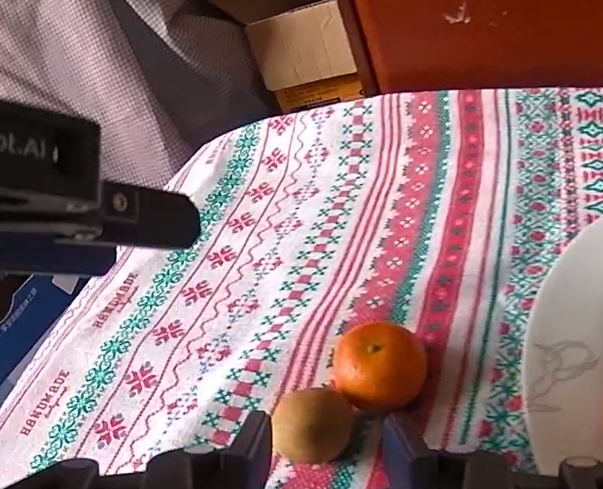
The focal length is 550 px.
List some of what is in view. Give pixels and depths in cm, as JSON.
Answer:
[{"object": "loose kiwi", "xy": [312, 424], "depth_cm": 17.4}]

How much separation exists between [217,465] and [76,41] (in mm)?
465

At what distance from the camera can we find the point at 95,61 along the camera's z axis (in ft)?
1.521

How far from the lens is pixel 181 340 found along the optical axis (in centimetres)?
25.6

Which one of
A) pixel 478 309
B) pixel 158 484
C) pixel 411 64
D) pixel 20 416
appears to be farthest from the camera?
pixel 411 64

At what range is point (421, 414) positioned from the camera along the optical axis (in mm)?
185

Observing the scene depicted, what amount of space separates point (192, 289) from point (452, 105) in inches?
7.03

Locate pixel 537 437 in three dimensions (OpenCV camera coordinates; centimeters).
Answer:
(6.9, 5.6, 14.6)

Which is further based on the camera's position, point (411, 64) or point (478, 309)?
point (411, 64)

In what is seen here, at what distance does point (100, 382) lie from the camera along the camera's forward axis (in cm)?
25.0

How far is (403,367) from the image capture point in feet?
0.599

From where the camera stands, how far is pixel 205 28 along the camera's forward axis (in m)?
0.489

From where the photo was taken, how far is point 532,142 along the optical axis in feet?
0.948

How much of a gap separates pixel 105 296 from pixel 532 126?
0.851 feet

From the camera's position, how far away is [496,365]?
189 mm

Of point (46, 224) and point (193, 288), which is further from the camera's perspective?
point (193, 288)

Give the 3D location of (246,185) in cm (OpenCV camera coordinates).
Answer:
(-3.5, -3.8, 35.2)

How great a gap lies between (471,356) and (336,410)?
0.184 ft
